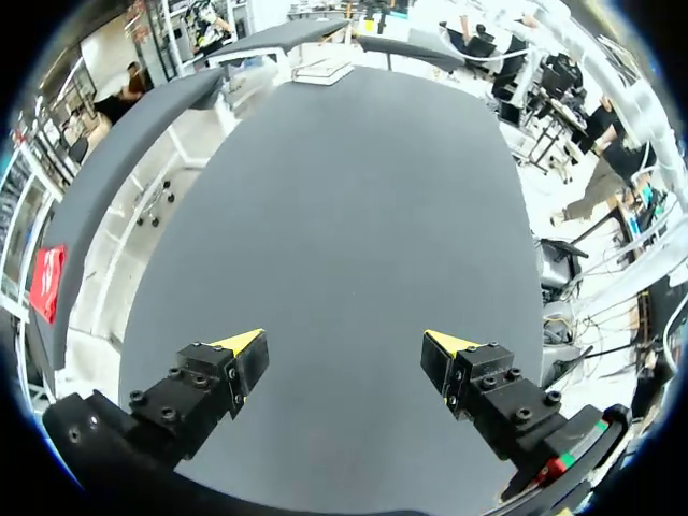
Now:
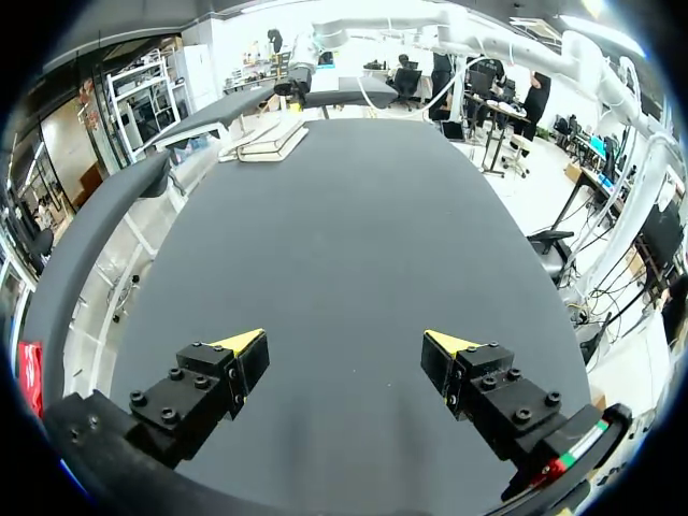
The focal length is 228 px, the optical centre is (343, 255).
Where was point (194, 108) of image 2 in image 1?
[253, 28]
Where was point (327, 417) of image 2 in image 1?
[325, 319]
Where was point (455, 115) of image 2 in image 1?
[517, 99]
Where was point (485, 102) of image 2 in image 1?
[549, 99]
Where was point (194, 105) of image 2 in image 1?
[253, 26]
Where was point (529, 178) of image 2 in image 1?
[569, 187]
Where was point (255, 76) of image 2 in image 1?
[323, 7]
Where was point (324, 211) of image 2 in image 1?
[365, 155]
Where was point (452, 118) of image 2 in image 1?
[513, 101]
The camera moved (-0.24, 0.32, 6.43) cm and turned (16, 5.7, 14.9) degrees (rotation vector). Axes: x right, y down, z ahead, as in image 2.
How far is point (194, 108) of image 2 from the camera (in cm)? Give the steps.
Match in image 1: (253, 28)
Lens distortion: too large to triangulate
Estimated depth ≈ 276.5 cm
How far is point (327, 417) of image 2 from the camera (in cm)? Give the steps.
Match in image 1: (325, 319)
Lens distortion: too large to triangulate
Estimated depth ≈ 18.0 cm
